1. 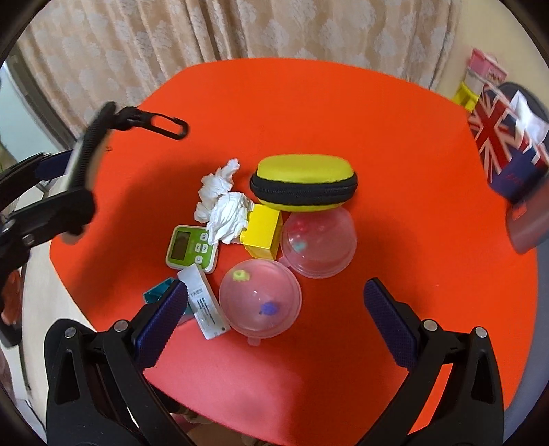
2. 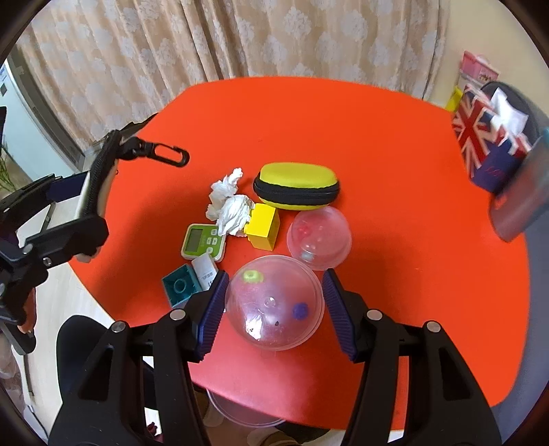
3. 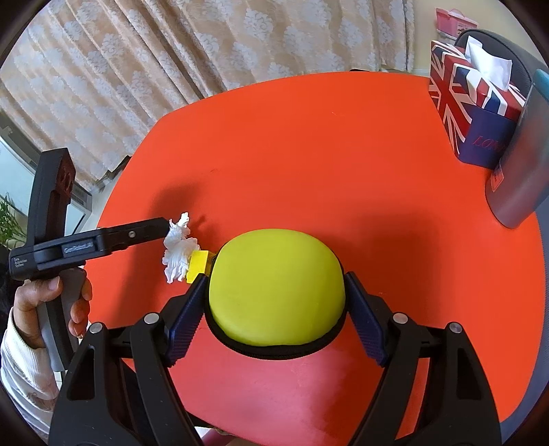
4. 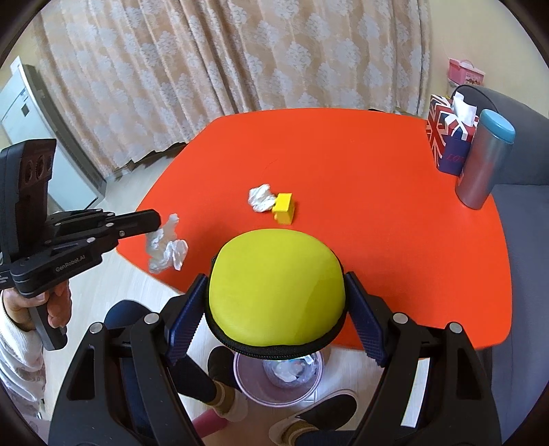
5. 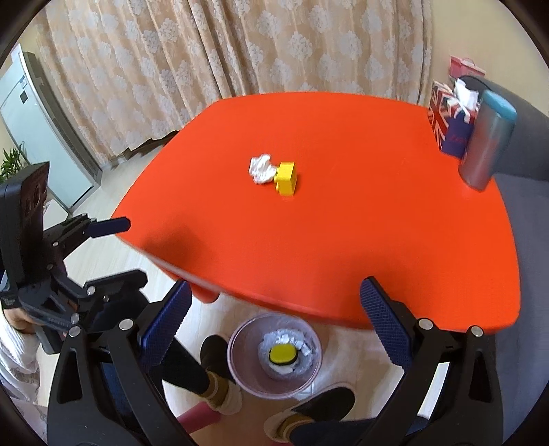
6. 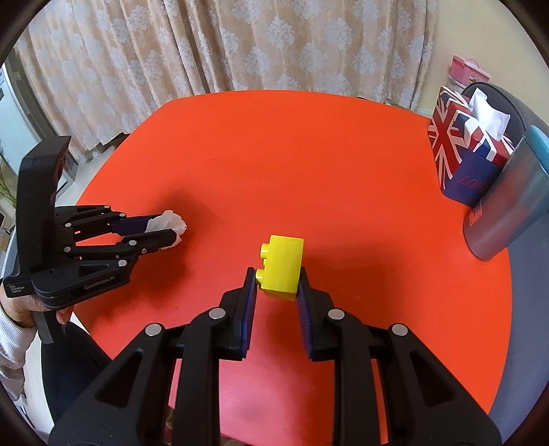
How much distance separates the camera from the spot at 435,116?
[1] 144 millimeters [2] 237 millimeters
[2] 237 millimeters

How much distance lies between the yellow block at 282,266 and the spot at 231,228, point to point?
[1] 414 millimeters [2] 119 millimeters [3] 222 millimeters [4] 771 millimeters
[2] 119 millimeters

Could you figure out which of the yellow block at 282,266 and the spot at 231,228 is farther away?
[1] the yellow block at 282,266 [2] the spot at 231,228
[2] the spot at 231,228

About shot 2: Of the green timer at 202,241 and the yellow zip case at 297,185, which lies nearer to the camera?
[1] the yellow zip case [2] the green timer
[1] the yellow zip case

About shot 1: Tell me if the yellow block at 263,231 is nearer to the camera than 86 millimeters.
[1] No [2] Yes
[1] No

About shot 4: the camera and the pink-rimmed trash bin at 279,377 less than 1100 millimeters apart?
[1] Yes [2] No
[1] Yes

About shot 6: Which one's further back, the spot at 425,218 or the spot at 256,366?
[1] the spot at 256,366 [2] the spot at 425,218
[2] the spot at 425,218

